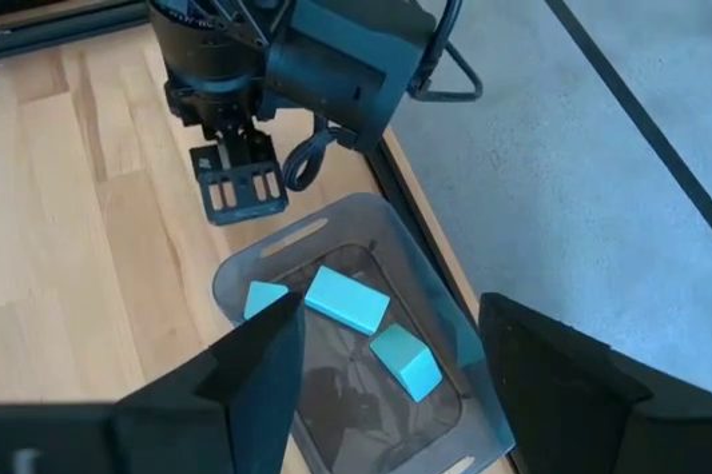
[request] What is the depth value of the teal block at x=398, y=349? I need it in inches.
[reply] 13.3 in.
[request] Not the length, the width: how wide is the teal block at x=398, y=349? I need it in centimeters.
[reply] 3.3 cm.
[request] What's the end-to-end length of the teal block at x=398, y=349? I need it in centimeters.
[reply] 5.8 cm.
